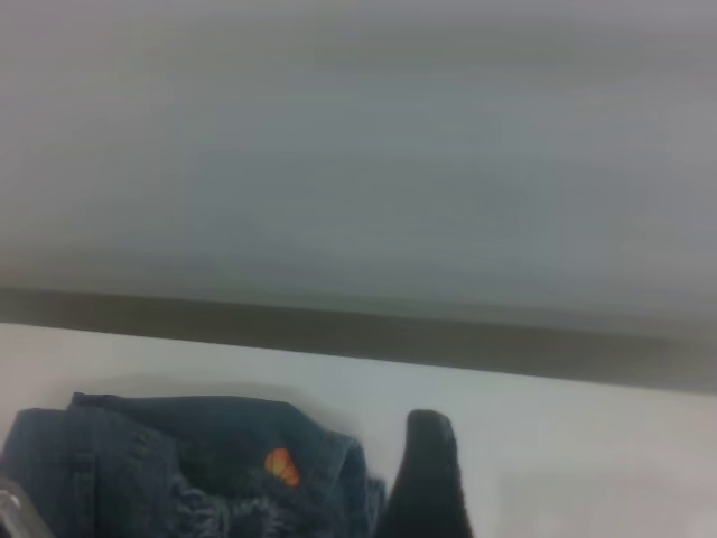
the surface at (259, 104) depth from viewpoint	16.9 in
camera range to the surface at (127, 209)	21.6 in
nearer the camera, the surface at (233, 402) or the surface at (89, 283)	the surface at (233, 402)
